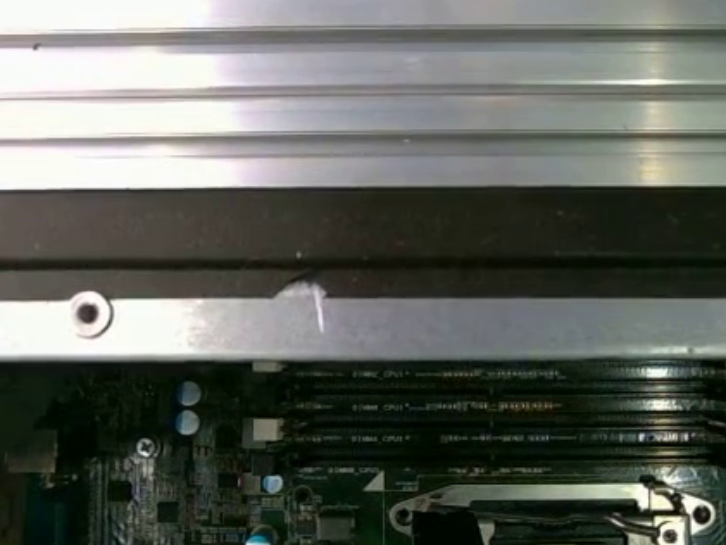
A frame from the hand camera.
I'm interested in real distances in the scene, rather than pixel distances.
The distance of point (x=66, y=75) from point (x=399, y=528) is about twenty centimetres.
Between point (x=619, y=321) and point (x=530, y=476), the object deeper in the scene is point (x=530, y=476).
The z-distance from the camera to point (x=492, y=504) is twenty-one centimetres.
